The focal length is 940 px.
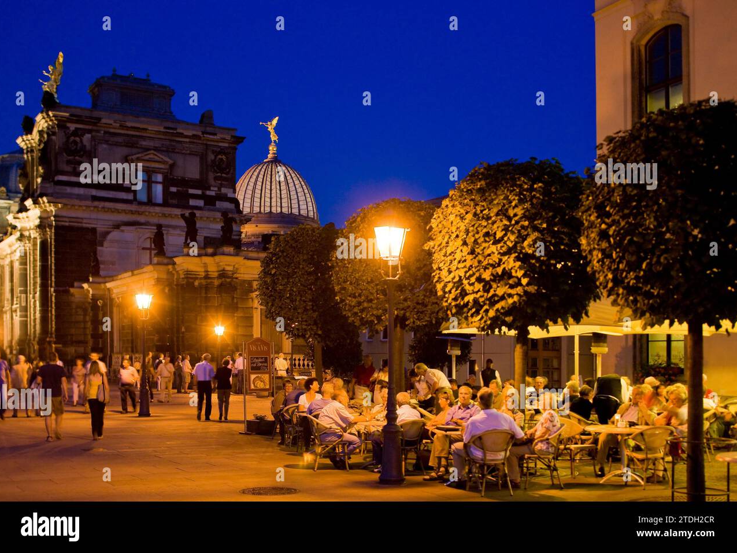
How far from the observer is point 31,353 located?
62.9 metres

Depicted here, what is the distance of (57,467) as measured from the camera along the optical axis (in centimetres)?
1603

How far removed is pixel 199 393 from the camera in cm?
2639

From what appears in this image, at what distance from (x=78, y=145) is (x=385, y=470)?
5273 cm

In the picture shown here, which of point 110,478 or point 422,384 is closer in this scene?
point 110,478

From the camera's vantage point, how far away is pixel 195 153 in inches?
2635

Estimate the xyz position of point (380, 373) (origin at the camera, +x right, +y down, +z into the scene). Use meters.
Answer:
(0.30, 2.56, 24.64)

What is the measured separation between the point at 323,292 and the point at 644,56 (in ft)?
44.6

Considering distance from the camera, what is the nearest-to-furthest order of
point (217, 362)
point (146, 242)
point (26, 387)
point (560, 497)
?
point (560, 497) → point (26, 387) → point (217, 362) → point (146, 242)

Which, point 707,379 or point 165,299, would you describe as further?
point 165,299

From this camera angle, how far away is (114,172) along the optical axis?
63.2m

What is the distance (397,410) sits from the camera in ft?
54.1

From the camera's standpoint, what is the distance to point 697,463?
1100cm

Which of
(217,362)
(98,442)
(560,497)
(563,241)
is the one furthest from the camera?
(217,362)

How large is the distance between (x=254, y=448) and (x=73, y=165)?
1850 inches

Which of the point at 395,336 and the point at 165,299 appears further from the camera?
the point at 165,299

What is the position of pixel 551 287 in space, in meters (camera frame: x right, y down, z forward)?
(3.35, 0.20, 17.13)

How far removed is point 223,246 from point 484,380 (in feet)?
66.0

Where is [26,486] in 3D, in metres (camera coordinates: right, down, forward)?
(-5.02, 3.08, 13.75)

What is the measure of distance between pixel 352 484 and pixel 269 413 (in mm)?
15313

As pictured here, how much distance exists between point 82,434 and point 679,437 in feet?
47.8

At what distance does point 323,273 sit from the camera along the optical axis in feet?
108
